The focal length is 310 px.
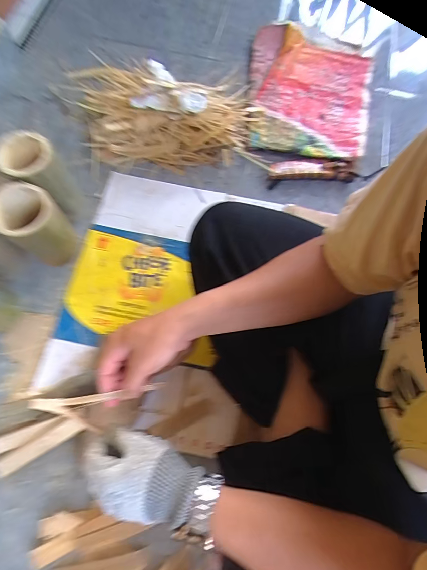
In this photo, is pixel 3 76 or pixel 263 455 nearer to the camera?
pixel 263 455

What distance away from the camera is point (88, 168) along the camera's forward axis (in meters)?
0.757

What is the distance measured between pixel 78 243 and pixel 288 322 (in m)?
0.495

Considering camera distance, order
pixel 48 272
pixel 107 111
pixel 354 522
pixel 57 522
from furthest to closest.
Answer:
pixel 107 111 → pixel 48 272 → pixel 57 522 → pixel 354 522

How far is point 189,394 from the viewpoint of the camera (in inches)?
23.15

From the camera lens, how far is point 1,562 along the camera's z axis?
1.641 ft

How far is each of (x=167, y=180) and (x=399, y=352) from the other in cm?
58.9

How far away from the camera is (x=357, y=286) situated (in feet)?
1.289

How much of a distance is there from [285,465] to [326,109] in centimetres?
83.5

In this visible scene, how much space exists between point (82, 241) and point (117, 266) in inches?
4.00

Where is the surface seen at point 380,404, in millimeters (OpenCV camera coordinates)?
(218, 156, 408)

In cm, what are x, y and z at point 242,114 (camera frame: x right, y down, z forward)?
(7.0, -40.8, 74.9)

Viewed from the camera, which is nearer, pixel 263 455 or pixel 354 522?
pixel 354 522

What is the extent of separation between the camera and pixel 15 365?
596mm

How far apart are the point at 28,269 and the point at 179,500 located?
21.77 inches

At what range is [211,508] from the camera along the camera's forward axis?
1.069ft

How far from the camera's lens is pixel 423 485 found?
372 millimetres

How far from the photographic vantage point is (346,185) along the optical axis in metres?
0.744

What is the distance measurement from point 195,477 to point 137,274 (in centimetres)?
41.9

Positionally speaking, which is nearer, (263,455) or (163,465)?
(163,465)

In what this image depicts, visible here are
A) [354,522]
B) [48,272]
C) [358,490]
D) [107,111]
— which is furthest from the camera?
[107,111]

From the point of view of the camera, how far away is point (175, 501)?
32.7 centimetres

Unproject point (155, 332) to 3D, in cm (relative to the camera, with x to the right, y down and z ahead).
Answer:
(-7.1, 5.7, 37.8)
